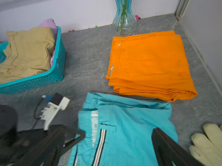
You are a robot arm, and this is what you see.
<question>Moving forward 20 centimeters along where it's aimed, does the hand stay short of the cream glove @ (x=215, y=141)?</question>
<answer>no</answer>
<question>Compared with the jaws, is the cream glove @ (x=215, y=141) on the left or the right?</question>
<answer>The cream glove @ (x=215, y=141) is positioned to the gripper's right.</answer>
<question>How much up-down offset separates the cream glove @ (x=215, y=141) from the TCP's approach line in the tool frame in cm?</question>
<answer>According to the wrist camera, the cream glove @ (x=215, y=141) sits relative to the claw's center line at 15.3 centimeters down.</answer>
